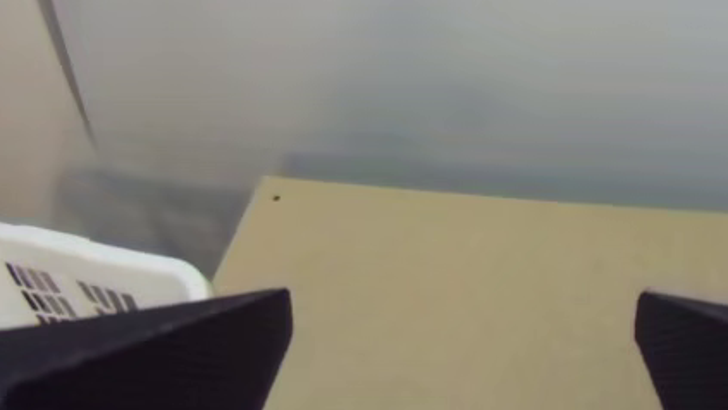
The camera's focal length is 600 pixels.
[request] How far back from the lens is the white basket near (64, 247)?
[reply] 52.1cm
[request] Nearer to camera: point (159, 321), or point (599, 307)?
[reply] point (159, 321)
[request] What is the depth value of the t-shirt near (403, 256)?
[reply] I don't see any t-shirt in this image.
